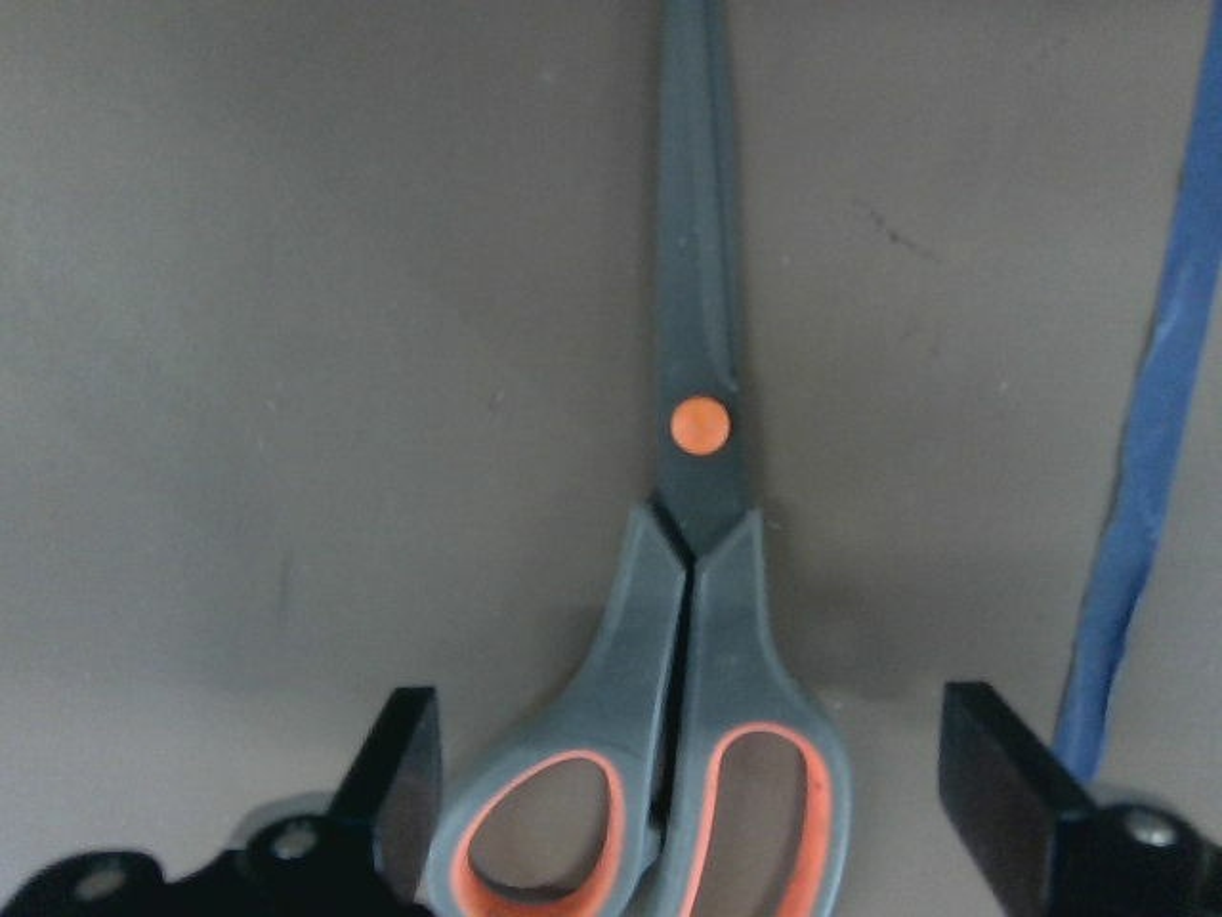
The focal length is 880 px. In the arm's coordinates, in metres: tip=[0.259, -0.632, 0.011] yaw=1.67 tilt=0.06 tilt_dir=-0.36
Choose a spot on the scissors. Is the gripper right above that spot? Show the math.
Scissors: pixel (684, 621)
Spot straight below the gripper: (684, 778)
Gap right in the picture ≈ 0.001 m
Gap up in the picture ≈ 0.028 m
Picture right, in the arm's axes = (cos(yaw), sin(yaw)) = (cos(1.67), sin(1.67)) = (-0.099, 0.995)
Picture up, in the arm's axes = (-sin(yaw), cos(yaw)) = (-0.995, -0.099)
Move = gap right × picture right + gap up × picture up = 0.001 × (-0.099, 0.995) + 0.028 × (-0.995, -0.099) = (-0.028, -0.002) m
Target = tip + move = (0.259, -0.632) + (-0.028, -0.002) = (0.231, -0.634) m
Length of the move = √((-0.028)² + (-0.002)²) = 0.028 m
Lined up (within 0.02 m)? 0.028 ≥ 0.02, so no
